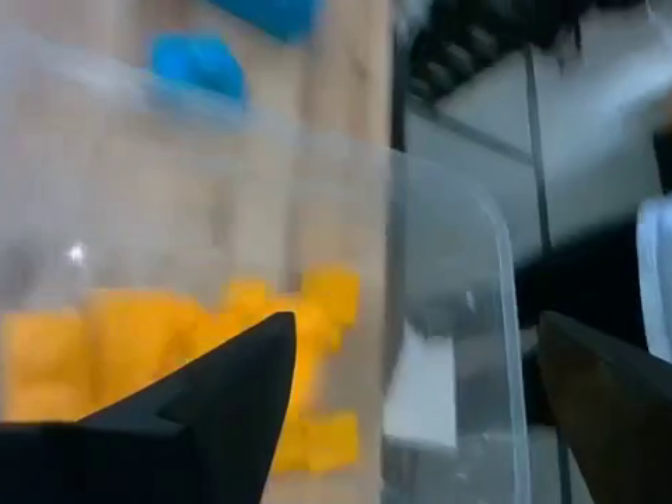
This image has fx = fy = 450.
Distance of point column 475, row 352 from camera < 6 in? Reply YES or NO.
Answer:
NO
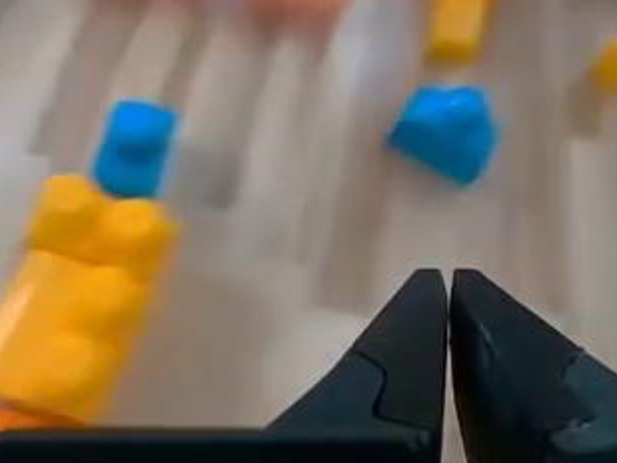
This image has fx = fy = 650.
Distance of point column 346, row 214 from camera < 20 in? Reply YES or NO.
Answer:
YES
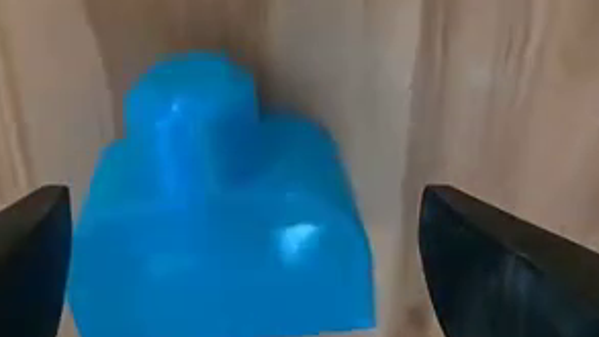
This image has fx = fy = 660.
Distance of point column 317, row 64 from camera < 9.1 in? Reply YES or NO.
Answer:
YES
